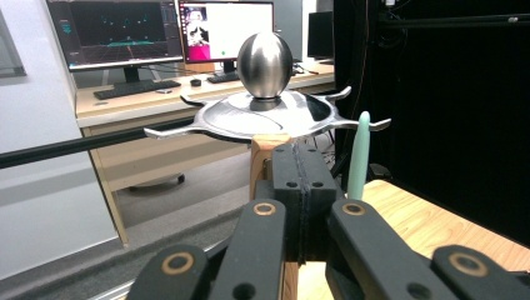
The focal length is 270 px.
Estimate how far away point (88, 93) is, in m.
1.441
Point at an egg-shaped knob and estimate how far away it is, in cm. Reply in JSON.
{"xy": [264, 58], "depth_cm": 14.8}
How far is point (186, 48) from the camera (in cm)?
162.7
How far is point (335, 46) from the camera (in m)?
1.430
